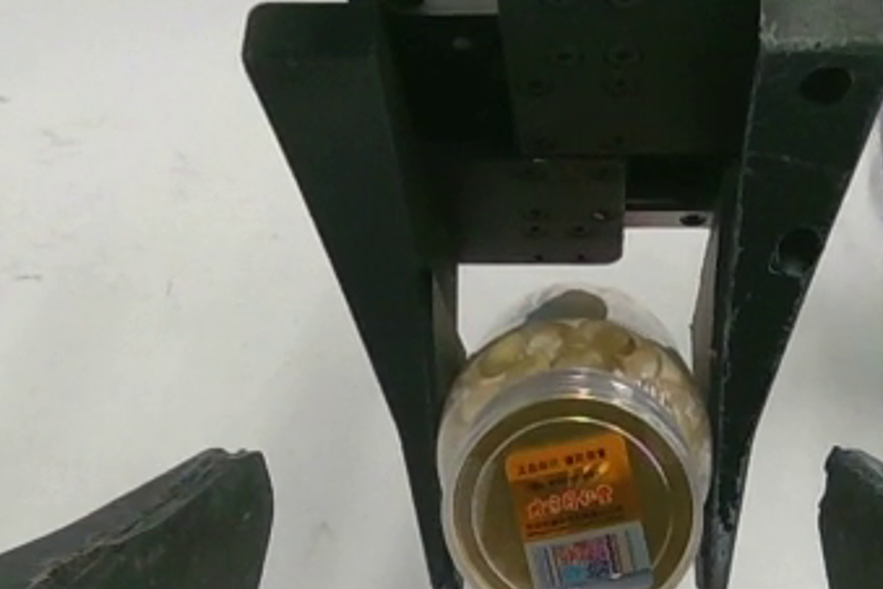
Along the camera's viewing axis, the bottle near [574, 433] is 15.2 cm out.
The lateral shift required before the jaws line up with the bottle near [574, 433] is 0.5 cm to the right.
